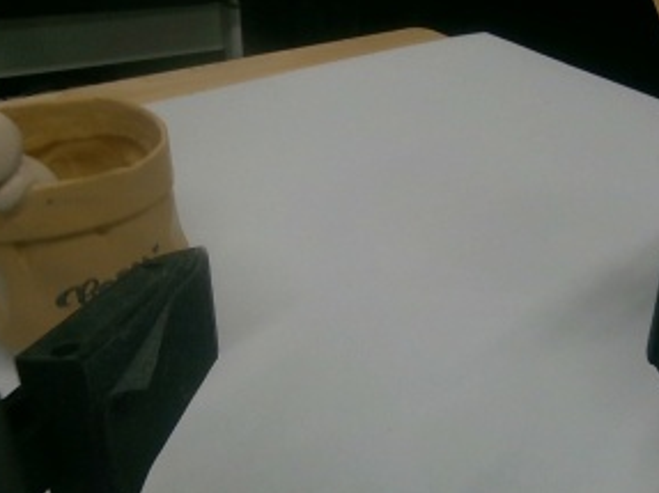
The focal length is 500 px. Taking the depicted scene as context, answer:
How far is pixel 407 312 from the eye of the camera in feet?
0.780

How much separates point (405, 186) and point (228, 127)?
5.43 inches

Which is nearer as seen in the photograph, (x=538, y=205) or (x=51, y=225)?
(x=51, y=225)

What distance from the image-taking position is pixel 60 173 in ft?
0.748

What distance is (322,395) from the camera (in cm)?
20.0

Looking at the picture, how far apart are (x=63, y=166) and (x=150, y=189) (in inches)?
2.44

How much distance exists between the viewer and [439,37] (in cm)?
64.8

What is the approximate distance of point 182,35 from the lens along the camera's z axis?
5.478 feet

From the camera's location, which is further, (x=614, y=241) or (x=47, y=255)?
(x=614, y=241)

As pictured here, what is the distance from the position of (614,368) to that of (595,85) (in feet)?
1.289

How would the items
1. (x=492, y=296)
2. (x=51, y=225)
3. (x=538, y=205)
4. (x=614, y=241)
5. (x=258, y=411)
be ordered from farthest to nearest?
(x=538, y=205), (x=614, y=241), (x=492, y=296), (x=258, y=411), (x=51, y=225)

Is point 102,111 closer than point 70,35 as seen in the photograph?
Yes

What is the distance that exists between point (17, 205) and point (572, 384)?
0.723 feet

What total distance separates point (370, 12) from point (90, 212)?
147.5cm

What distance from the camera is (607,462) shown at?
181mm

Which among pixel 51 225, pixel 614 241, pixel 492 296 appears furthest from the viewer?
pixel 614 241

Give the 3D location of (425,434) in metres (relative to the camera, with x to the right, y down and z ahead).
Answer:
(0.037, 0.073, 0.189)

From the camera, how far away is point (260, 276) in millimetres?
252

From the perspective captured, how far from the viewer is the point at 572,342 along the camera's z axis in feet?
0.745

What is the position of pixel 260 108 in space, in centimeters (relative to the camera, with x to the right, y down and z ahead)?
(-5.3, -10.8, 39.8)

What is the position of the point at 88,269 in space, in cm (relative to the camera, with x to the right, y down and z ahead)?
(-8.6, 0.8, 18.8)

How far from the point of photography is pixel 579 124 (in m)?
0.422

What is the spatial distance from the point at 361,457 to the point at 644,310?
0.173 meters
